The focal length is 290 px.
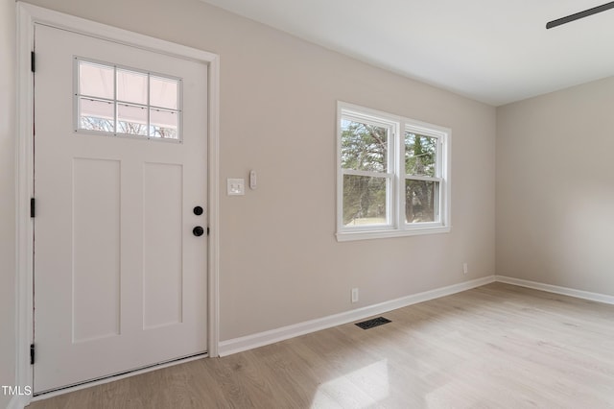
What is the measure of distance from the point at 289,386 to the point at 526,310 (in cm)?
289

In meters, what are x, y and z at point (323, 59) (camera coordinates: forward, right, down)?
(2.76, 0.16, -1.38)

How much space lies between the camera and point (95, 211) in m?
1.86

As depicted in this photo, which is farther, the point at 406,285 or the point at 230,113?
the point at 406,285

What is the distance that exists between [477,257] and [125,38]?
473 centimetres

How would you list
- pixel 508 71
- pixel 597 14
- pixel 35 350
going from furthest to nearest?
1. pixel 508 71
2. pixel 597 14
3. pixel 35 350

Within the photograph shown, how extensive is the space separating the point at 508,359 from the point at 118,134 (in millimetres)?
3216

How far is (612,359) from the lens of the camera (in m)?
2.19

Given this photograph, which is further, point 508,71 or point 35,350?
point 508,71

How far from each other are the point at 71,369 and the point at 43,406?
20 cm

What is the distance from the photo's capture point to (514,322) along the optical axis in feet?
9.57

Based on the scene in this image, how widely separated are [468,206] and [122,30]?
169 inches

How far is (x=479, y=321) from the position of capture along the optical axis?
294cm

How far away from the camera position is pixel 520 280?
168 inches

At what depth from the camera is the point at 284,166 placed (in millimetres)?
2533

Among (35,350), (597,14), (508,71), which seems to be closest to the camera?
(35,350)

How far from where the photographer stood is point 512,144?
432cm

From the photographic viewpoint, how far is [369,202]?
3.24 m

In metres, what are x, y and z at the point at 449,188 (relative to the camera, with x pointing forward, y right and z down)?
(3.85, 1.88, -0.21)

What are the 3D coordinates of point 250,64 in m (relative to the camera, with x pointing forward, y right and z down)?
(2.36, -0.45, -1.13)

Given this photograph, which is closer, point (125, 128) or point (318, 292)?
point (125, 128)

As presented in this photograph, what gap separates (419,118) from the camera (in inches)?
140

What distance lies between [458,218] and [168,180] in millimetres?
3623
